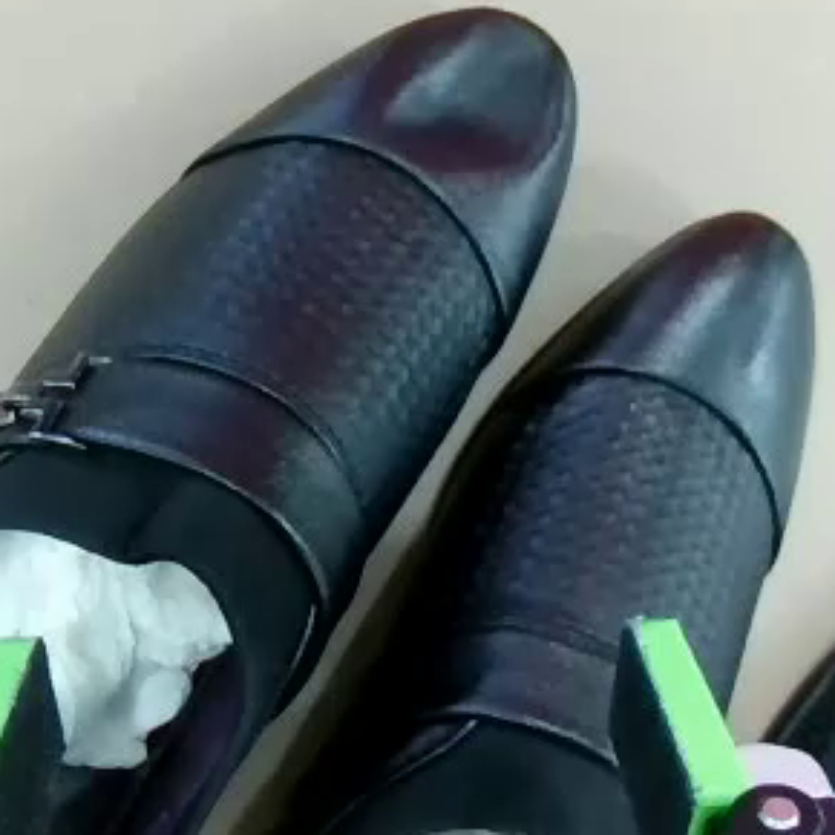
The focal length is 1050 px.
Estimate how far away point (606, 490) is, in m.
0.22
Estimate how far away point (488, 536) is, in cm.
21.7
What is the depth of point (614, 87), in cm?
29.2
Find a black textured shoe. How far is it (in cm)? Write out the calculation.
Position in the image: (251, 378)
Endpoints: (24, 372), (359, 569)
Size in the image = √((359 - 24)² + (569 - 372)²) = 389 px
Physical size ≈ 7.4 cm
Depth = focal length × physical size / size in the image = 1050 × 7.4 / 389 = 20.0 cm
